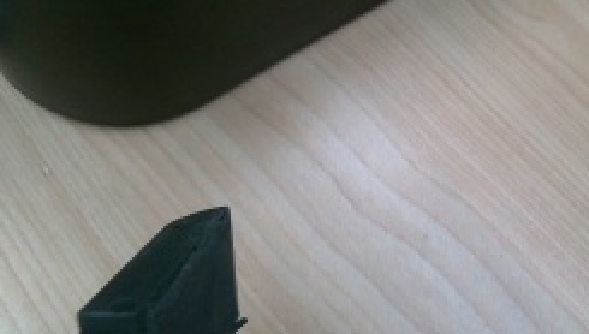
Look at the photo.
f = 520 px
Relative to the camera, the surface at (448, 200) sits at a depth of 7 in.
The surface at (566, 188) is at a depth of 7 in.
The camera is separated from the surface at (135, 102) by 7 in.
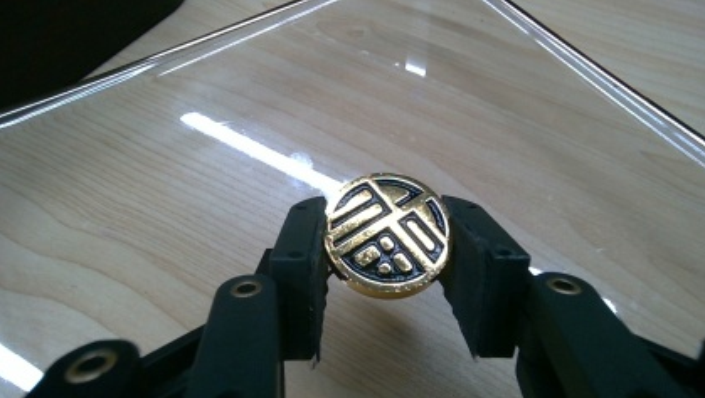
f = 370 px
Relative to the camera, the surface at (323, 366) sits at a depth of 5 in.
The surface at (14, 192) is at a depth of 6 in.
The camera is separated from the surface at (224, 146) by 6 in.
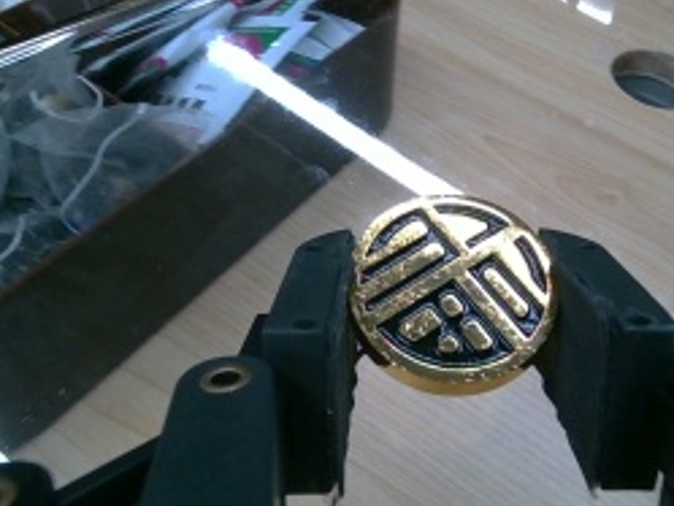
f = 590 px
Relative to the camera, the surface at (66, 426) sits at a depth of 8 in.
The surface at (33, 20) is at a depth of 10 in.
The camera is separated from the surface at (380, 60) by 9 in.
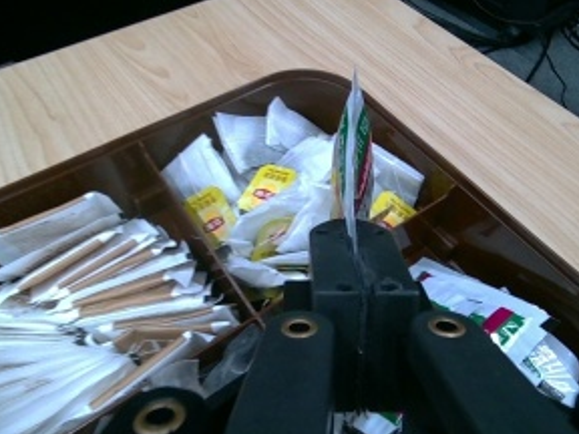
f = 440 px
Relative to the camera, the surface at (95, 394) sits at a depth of 7 in.
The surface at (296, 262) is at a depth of 8 in.
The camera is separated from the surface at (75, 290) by 9 in.
